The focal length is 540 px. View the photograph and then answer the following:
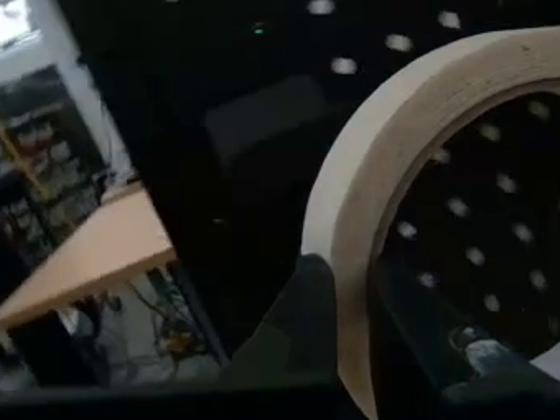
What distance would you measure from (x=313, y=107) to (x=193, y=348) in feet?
6.32

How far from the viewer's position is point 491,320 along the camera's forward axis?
312 mm

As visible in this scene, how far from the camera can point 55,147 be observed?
4.62 metres

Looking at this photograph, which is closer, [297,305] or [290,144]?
[297,305]

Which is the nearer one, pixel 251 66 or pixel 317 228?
pixel 317 228

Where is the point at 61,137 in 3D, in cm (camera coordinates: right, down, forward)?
(-184.7, -61.9, 462.3)

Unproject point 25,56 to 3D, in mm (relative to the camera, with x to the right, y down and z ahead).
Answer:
(-1947, -1178, 4160)

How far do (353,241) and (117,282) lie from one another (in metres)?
0.96

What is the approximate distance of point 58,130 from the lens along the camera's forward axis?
15.095ft

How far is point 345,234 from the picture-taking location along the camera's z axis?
101mm

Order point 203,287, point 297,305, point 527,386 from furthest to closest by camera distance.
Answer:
point 203,287, point 297,305, point 527,386

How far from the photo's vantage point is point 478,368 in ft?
0.20

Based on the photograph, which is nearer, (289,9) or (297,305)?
(297,305)

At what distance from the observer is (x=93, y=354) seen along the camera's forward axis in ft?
7.33

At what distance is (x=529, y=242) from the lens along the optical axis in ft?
1.00

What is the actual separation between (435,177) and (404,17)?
87 mm

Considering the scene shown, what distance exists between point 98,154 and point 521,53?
4.87m

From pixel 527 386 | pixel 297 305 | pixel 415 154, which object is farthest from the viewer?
pixel 415 154

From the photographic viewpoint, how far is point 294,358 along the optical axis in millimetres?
66

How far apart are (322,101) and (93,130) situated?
468.2 centimetres

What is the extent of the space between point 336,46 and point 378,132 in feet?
0.59

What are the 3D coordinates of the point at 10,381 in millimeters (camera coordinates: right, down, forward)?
(-1164, 741, 2402)

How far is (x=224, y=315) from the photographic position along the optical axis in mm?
286
